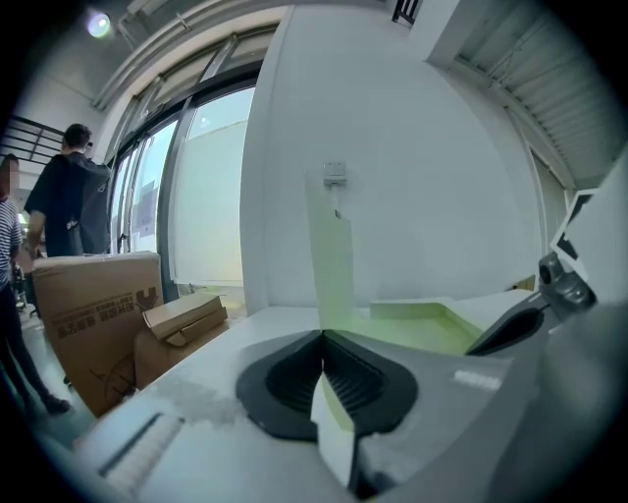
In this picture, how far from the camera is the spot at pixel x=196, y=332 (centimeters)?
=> 34.5 cm
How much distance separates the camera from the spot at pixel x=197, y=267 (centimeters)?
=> 89.3 cm
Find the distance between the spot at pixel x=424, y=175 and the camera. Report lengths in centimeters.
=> 50.5 cm
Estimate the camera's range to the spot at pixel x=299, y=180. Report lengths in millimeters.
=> 524 mm
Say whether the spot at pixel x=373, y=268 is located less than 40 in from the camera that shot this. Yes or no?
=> yes
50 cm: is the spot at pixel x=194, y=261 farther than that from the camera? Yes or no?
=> yes
